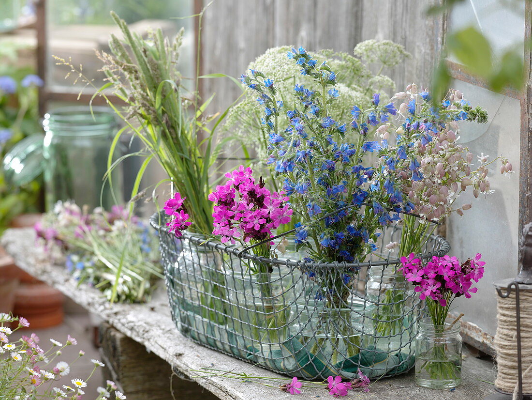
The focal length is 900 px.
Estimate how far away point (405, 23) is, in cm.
149.4
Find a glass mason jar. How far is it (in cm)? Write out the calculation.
Location: (79, 156)
Edges: (78, 107), (81, 204)
Apparent span = √((81 - 78)² + (204 - 107)²) = 97 px
Actual span ≈ 22.2 cm
Distance from the camera = focal length · actual span / apparent span = 900 · 22.2 / 97 = 206.0 cm
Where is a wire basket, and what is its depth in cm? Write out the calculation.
Location: (294, 307)
Edges: (167, 286), (416, 329)
Apparent span = √((416 - 167)² + (329 - 286)²) = 253 px
Actual span ≈ 34.9 cm
Distance from the camera = focal length · actual span / apparent span = 900 · 34.9 / 253 = 124.2 cm
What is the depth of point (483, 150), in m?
1.31
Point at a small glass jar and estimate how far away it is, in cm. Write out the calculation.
Location: (392, 310)
Edges: (384, 267), (404, 356)
Apparent span = √((404 - 384)² + (356 - 267)²) = 91 px
Actual span ≈ 12.3 cm
Distance from the camera = focal length · actual span / apparent span = 900 · 12.3 / 91 = 121.6 cm
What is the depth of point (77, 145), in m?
2.04
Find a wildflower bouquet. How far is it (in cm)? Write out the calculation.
Location: (326, 188)
Edges: (301, 47), (356, 352)
Apparent span = √((356 - 301)² + (352 - 47)²) = 310 px
Actual span ≈ 40.3 cm
Distance from the camera = focal length · actual span / apparent span = 900 · 40.3 / 310 = 117.0 cm
